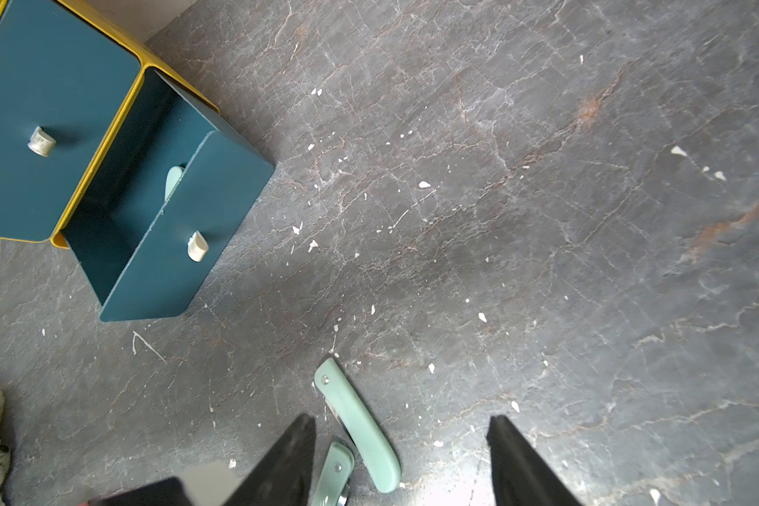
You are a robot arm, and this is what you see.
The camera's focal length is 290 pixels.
How much distance separates the camera from the drawer at (127, 234)?
A) 34.6 cm B) 4.1 cm C) 16.9 cm D) 8.3 cm
-> A
The drawer at (127, 234) — left of the gripper or not?
A) No B) Yes
-> B
